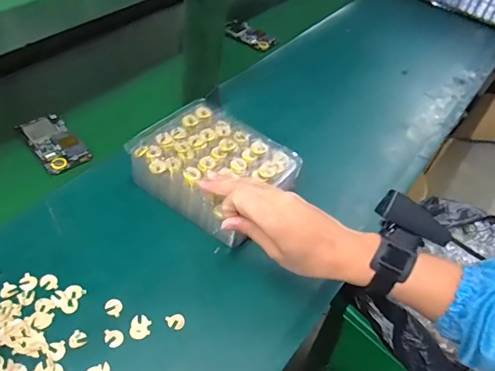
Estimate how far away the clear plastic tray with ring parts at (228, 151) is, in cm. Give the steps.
Edge pixels: (176, 111), (291, 188)
True size ≈ 18.2 cm
Apparent size = √((291 − 176)² + (188 − 111)²) = 138 px
Focal length ≈ 400 px
Depth = focal length × true size / apparent size = 400 × 18.2 / 138 = 52.8 cm
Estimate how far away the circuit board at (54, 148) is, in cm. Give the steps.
Edge pixels: (37, 118), (74, 167)
True size ≈ 9.0 cm
Apparent size = √((74 − 37)² + (167 − 118)²) = 61 px
Depth = focal length × true size / apparent size = 400 × 9.0 / 61 = 59.0 cm
